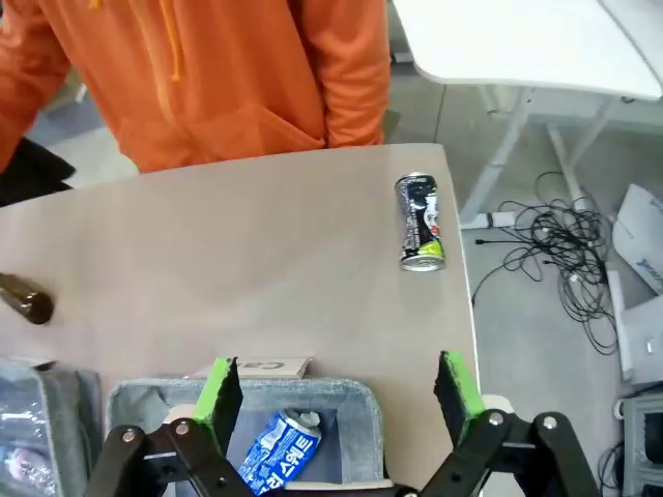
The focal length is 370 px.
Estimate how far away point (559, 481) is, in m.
0.07
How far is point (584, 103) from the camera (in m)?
1.48
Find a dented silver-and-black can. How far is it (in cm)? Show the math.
Pixel: (420, 223)
Endpoints: (417, 173), (423, 271)
Size in pixels = √((423 - 417)² + (271 - 173)²) = 98 px
Real size ≈ 11.6 cm
Distance from the camera = focal length · real size / size in pixels = 370 · 11.6 / 98 = 43.8 cm
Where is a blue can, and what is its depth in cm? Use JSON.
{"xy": [278, 446], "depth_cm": 34.0}
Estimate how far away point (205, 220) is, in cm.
48.9
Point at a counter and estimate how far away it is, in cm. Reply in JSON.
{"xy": [227, 269], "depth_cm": 46.2}
